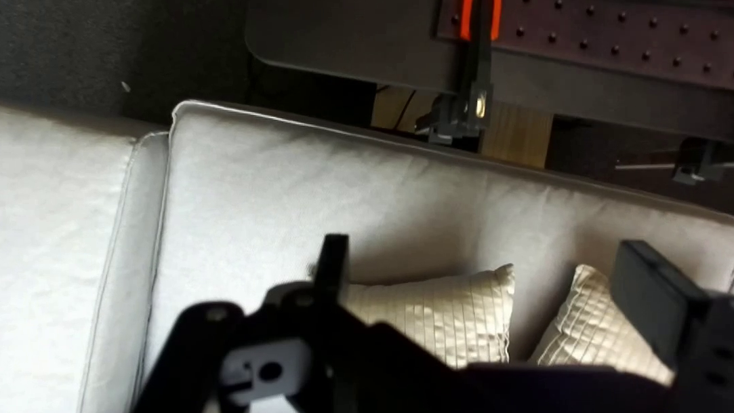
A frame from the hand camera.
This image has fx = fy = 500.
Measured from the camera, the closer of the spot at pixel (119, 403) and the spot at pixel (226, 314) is the spot at pixel (226, 314).
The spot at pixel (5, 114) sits 65.2 cm from the camera.
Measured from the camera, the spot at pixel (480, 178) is 72.5 cm away.
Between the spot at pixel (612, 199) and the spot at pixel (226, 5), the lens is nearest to the spot at pixel (612, 199).
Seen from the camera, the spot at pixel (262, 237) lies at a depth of 71.5 cm.
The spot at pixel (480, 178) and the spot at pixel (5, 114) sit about 63.8 cm from each other.
